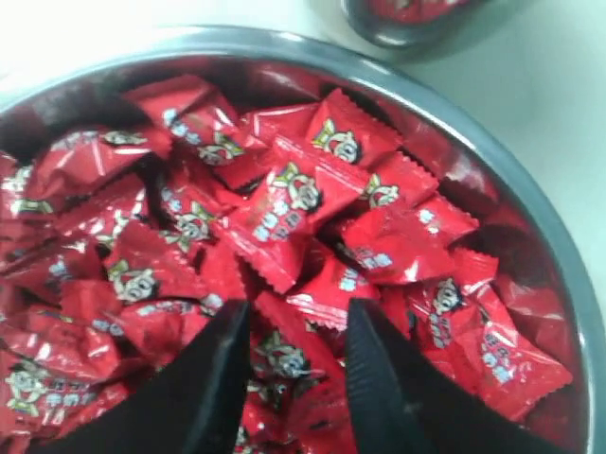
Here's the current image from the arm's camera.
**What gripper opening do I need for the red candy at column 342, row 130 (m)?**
0.015

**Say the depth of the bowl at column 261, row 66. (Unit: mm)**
133

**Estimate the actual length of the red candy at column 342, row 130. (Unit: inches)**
1.0

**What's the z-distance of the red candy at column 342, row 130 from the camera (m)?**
0.140

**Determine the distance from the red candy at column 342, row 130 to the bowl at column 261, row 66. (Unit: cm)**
3.0

